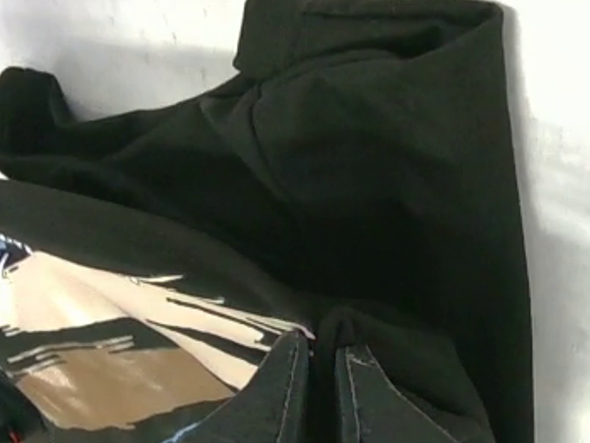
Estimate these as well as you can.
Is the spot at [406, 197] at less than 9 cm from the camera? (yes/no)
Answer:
No
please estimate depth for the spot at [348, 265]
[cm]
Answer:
20.4 cm
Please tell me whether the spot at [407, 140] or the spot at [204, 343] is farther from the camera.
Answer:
The spot at [204, 343]
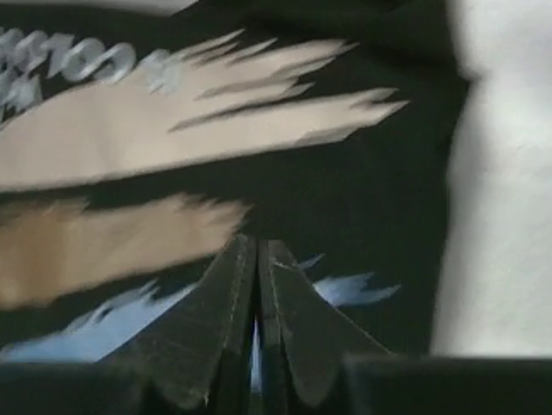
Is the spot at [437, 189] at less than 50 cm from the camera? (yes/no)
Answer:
Yes
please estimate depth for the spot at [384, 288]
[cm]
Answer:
22.4 cm
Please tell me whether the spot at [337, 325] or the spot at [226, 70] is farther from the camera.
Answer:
The spot at [226, 70]
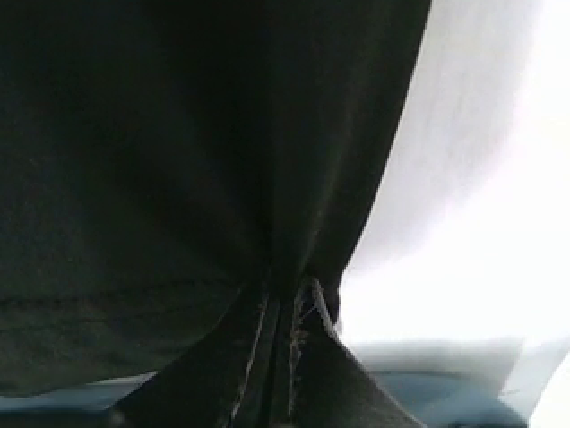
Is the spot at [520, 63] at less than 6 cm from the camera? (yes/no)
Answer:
No
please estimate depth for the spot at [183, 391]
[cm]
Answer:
8.6 cm
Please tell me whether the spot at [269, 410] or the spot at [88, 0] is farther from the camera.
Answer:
The spot at [88, 0]
